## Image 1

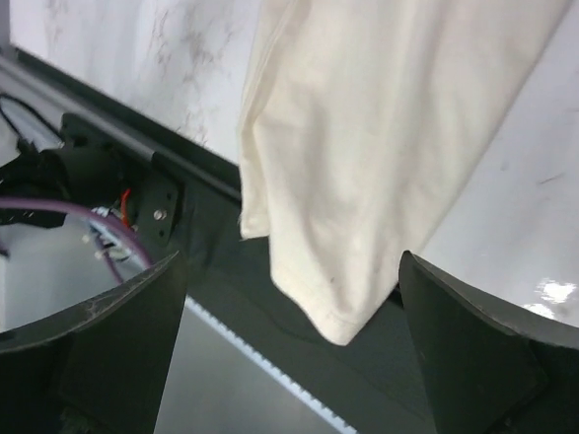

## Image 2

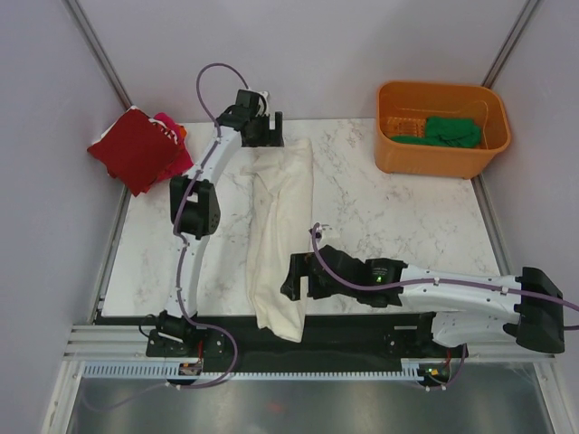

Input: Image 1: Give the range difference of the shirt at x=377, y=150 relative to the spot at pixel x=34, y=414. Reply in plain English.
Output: The distance from the camera to the shirt at x=377, y=150 exceeds that to the spot at pixel x=34, y=414 by 7.2 in.
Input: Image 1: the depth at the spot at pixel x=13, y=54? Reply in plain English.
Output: The range from the camera to the spot at pixel x=13, y=54 is 19.4 in.
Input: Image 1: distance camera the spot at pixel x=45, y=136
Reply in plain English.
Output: Along the camera's viewing axis, the spot at pixel x=45, y=136 is 18.9 in out.
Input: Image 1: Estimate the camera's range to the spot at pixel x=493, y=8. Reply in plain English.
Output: The range from the camera to the spot at pixel x=493, y=8 is 7.7 in.
